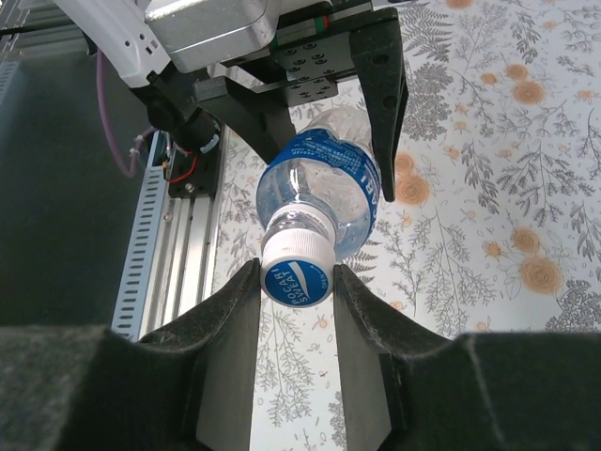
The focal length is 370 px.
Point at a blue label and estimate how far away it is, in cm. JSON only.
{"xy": [295, 282], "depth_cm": 12.0}
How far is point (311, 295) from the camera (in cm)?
10.6
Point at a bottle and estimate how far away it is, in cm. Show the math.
Position in the image: (317, 192)
Endpoints: (258, 211), (377, 204)
Size in pixels = √((377 - 258)² + (211 - 204)²) = 119 px
Actual size ≈ 6.1 cm
Depth = focal length · actual size / size in pixels = 370 · 6.1 / 119 = 19.0 cm
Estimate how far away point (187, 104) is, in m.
0.454
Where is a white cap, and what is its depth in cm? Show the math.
Position in the image: (299, 257)
Endpoints: (263, 253), (334, 259)
Size in pixels = √((334 - 263)² + (259 - 253)²) = 71 px
Actual size ≈ 2.8 cm
Depth = focal length · actual size / size in pixels = 370 · 2.8 / 71 = 14.6 cm
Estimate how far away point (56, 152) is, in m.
0.616
